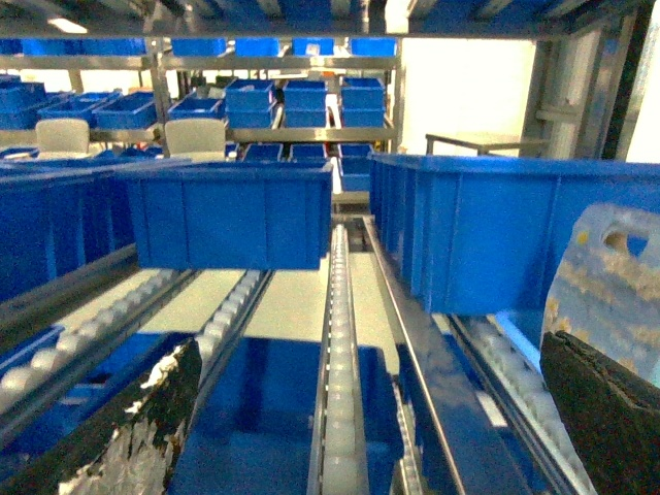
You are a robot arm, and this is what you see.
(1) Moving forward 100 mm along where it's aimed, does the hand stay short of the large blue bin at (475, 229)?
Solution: yes
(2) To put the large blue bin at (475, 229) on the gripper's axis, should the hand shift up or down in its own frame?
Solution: down
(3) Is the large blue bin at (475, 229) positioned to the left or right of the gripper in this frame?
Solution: right
